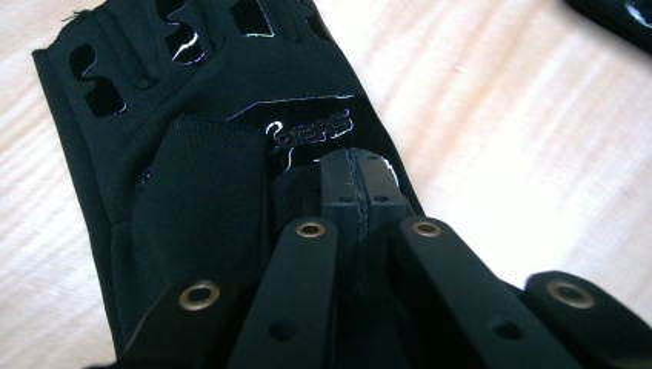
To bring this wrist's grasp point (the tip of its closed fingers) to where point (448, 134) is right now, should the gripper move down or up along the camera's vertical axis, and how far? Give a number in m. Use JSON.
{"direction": "up", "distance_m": 0.020}

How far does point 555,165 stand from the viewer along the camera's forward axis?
0.121 m

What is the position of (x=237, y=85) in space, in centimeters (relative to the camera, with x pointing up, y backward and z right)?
(3.3, -10.9, -2.9)

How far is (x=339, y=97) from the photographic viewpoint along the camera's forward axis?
0.110 metres

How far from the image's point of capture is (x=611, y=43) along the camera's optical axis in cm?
13.7

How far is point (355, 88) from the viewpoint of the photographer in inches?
4.40

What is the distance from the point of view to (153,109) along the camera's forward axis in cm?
10.5

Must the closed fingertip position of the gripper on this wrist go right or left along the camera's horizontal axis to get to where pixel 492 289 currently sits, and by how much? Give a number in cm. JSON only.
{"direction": "right", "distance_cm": 1.9}

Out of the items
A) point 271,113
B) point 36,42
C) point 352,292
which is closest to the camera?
point 352,292

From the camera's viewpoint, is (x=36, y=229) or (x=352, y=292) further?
(x=36, y=229)

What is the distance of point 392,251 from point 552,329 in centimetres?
3.5

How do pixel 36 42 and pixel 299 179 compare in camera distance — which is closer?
pixel 299 179

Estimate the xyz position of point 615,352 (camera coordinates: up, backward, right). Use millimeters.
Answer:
(-24, -48, 41)

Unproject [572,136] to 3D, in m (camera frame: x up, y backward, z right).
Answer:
(0.018, -0.124, 0.093)

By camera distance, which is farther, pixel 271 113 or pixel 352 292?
pixel 271 113

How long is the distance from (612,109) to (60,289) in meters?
0.206

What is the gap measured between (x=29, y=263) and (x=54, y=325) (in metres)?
0.022

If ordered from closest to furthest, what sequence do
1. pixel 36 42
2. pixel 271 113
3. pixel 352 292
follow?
1. pixel 352 292
2. pixel 271 113
3. pixel 36 42

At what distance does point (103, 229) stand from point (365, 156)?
0.080 meters

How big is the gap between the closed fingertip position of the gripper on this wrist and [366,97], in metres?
0.032

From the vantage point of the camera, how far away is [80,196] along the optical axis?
0.325 ft

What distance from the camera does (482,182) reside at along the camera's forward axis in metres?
0.118

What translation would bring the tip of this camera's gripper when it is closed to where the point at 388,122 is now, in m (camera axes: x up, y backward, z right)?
(0.024, -0.007, 0.012)

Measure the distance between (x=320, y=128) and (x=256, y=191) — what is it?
0.094 feet

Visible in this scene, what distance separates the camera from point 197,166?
3.93 inches

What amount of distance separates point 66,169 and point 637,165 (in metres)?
0.198

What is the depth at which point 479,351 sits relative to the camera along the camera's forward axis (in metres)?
0.046
